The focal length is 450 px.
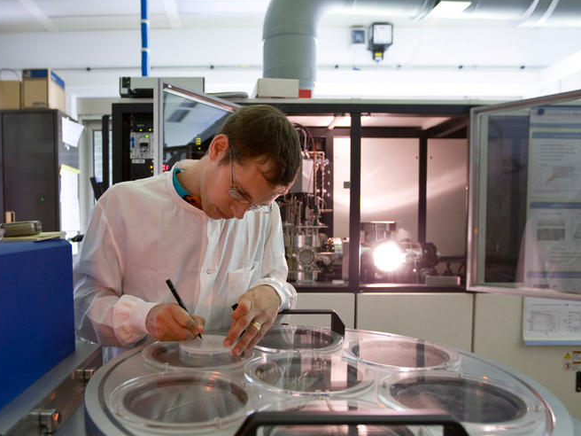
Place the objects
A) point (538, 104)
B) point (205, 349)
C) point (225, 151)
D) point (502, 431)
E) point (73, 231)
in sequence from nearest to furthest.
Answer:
1. point (502, 431)
2. point (205, 349)
3. point (225, 151)
4. point (538, 104)
5. point (73, 231)

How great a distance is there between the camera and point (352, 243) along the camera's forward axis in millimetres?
2444

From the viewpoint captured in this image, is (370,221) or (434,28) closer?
(370,221)

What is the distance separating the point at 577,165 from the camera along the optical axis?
2616 millimetres

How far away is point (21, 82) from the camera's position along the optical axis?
3.58 m

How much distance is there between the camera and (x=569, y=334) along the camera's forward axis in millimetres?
2564

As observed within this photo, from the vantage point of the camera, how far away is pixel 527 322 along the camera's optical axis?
2512mm

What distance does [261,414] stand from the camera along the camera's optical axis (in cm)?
42

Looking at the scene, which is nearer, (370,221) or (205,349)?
(205,349)

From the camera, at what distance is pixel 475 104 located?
2538mm

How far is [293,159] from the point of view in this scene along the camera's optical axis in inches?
39.9

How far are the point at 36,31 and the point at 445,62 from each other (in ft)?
13.2

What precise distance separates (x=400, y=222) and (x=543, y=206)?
0.77 metres

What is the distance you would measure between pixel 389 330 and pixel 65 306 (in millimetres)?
1961

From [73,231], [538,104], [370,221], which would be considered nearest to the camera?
[538,104]

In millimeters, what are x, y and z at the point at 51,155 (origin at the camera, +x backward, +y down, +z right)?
(-3584, -534, -2032)

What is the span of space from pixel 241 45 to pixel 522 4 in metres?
2.32

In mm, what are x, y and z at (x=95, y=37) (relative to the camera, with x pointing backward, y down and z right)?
(-4273, -1777, -1933)

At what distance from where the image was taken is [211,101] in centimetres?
218

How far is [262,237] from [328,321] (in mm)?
832

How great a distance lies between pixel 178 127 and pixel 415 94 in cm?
323

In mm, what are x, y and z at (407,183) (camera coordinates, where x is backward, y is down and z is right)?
(-3137, -220, 764)

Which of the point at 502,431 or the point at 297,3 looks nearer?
the point at 502,431
